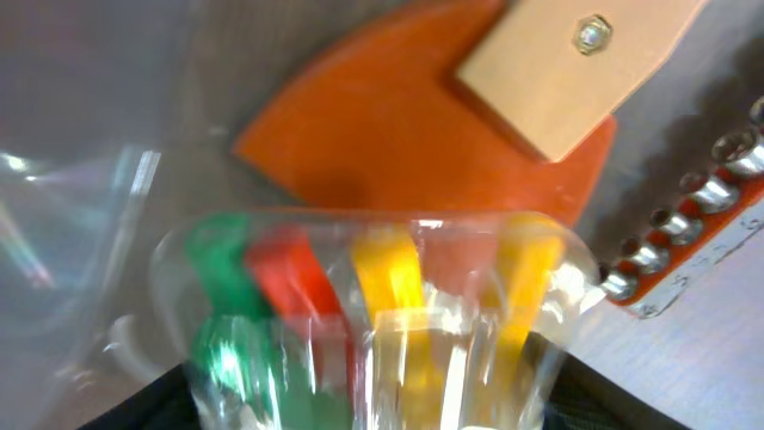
**Question:** Would the small hex bolt seen at (595, 23) be on the left or right hand side of a person facing the camera head-on?
**Answer:** left

**Question:** Scanning this image left to right, as in English, would you reach the small hex bolt seen at (595, 23) after or before the centre?
**Answer:** after

